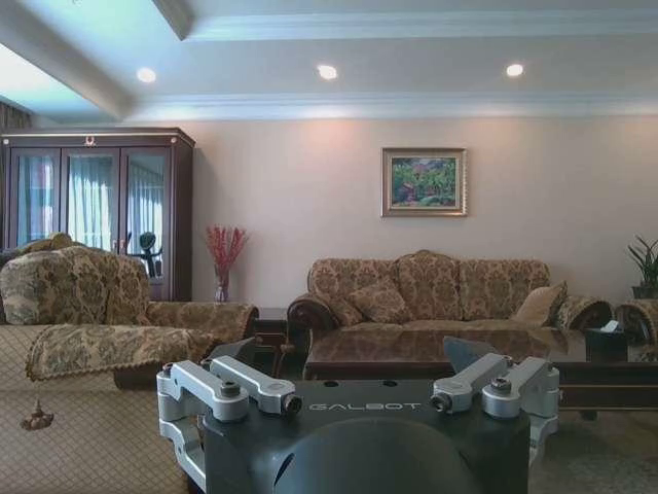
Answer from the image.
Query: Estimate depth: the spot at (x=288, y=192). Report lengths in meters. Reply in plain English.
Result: The spot at (x=288, y=192) is at a depth of 3.79 m.
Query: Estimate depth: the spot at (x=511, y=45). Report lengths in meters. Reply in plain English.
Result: The spot at (x=511, y=45) is at a depth of 2.93 m.
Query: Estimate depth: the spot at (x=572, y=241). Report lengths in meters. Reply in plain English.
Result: The spot at (x=572, y=241) is at a depth of 3.71 m.
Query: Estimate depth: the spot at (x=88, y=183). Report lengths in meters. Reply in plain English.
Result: The spot at (x=88, y=183) is at a depth of 3.47 m.
